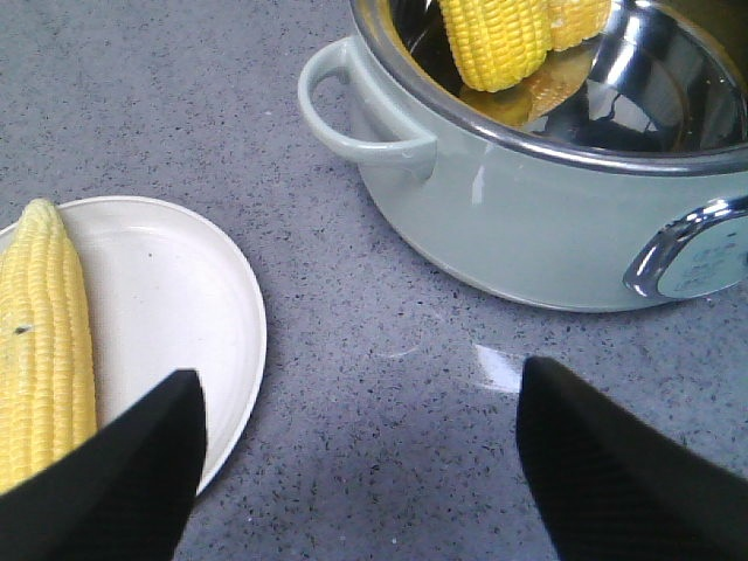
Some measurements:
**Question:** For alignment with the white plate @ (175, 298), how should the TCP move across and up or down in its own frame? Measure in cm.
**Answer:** Move the gripper 10.2cm to the left and 7.3cm down.

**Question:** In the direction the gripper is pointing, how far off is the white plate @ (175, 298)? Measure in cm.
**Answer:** Looks like 20.0cm.

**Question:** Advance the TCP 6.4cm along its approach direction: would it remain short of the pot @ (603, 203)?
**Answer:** Yes

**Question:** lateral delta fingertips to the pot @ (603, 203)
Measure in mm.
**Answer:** It's 93mm to the right.

